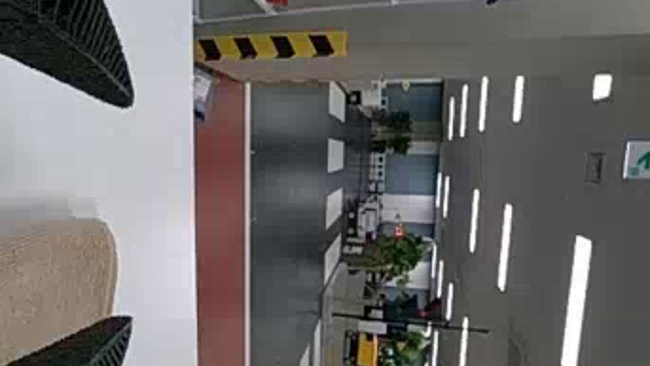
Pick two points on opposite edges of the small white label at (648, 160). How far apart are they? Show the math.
Actual size ~ 22.6 cm
Opposite edges: (648, 141), (648, 179)
Size in pixels = 179 - 141 = 38 px
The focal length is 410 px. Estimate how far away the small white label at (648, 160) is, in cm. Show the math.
Depth = focal length * actual size / size in pixels = 410 * 22.6 / 38 = 243.8 cm
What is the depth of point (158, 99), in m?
0.42
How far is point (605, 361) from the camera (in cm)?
311.0
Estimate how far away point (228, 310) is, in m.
3.02
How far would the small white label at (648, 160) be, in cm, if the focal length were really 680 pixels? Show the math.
Depth = focal length * actual size / size in pixels = 680 * 22.6 / 38 = 404.4 cm
